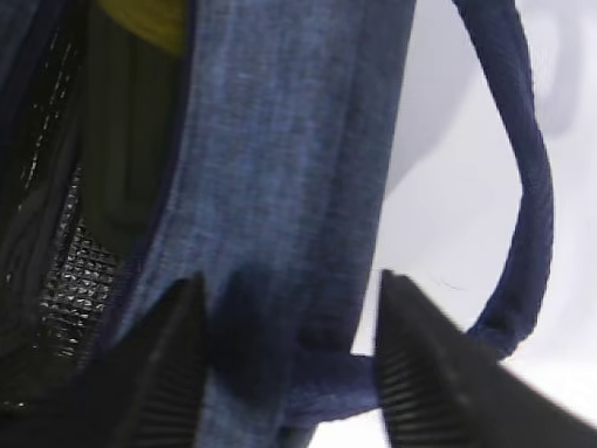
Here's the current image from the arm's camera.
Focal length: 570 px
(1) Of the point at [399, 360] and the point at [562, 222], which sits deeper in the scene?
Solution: point at [562, 222]
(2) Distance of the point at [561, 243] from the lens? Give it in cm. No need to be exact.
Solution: 28
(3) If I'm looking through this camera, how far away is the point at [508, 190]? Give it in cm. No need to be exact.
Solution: 28
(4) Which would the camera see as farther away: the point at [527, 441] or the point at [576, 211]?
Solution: point at [576, 211]
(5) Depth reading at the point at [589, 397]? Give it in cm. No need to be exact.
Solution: 27
